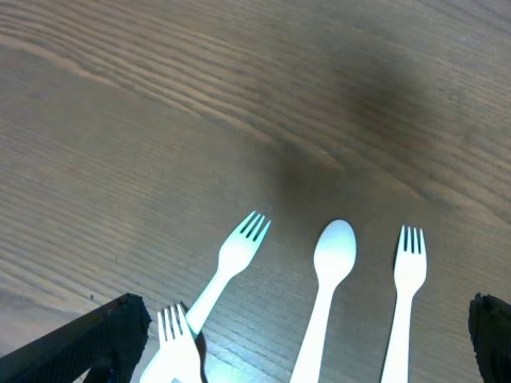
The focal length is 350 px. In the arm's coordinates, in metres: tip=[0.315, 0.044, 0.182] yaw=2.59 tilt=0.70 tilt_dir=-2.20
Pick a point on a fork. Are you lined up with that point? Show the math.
Fork: pixel (412, 261)
Going straight down, the gripper lands at: (288, 288)
Error right in the picture ≈ 0.100 m
Error up in the picture ≈ 0.023 m
Picture right, in the arm's axes = (cos(yaw), sin(yaw)) = (cos(2.59), sin(2.59)) = (-0.852, 0.524)
Picture up, in the arm's axes = (-sin(yaw), cos(yaw)) = (-0.524, -0.852)
Move = error right × picture right + error up × picture up = 0.100 × (-0.852, 0.524) + 0.023 × (-0.524, -0.852) = (-0.097, 0.033) m
Goal = tip + move = (0.315, 0.044) + (-0.097, 0.033) = (0.218, 0.077) m
Distance to move = √((-0.097)² + 0.033²) = 0.102 m
Lined up (within 0.02 m)? 0.102 ≥ 0.02, so no
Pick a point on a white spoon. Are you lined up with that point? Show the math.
White spoon: pixel (336, 245)
Going straight down, the gripper lands at: (288, 288)
Error right in the picture ≈ 0.038 m
Error up in the picture ≈ 0.035 m
Picture right, in the arm's axes = (cos(yaw), sin(yaw)) = (cos(2.59), sin(2.59)) = (-0.852, 0.524)
Picture up, in the arm's axes = (-sin(yaw), cos(yaw)) = (-0.524, -0.852)
Move = error right × picture right + error up × picture up = 0.038 × (-0.852, 0.524) + 0.035 × (-0.524, -0.852) = (-0.051, -0.010) m
Goal = tip + move = (0.315, 0.044) + (-0.051, -0.010) = (0.264, 0.034) m
Distance to move = √((-0.051)² + (-0.010)²) = 0.052 m
Lined up (within 0.02 m)? 0.052 ≥ 0.02, so no
